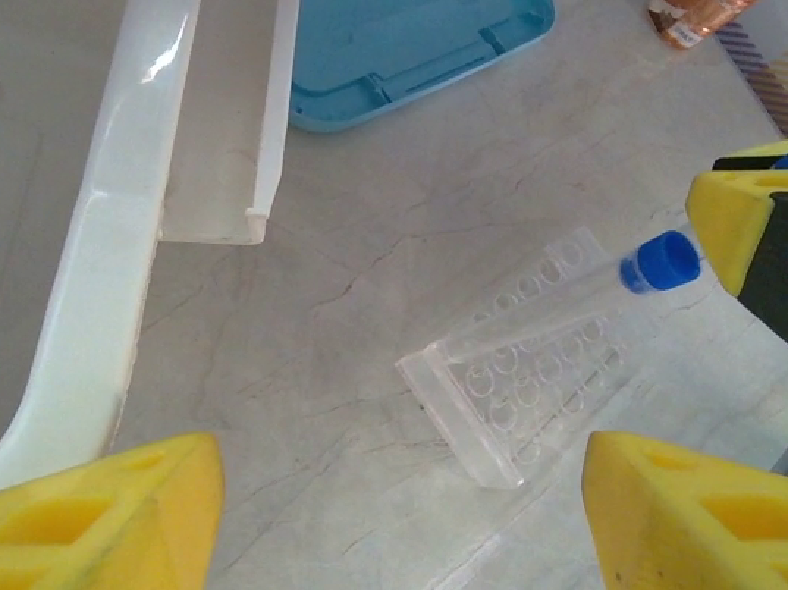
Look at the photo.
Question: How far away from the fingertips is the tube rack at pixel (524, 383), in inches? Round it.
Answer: 9 in

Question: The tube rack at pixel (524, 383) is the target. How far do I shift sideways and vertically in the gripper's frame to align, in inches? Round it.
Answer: right 3 in and down 5 in

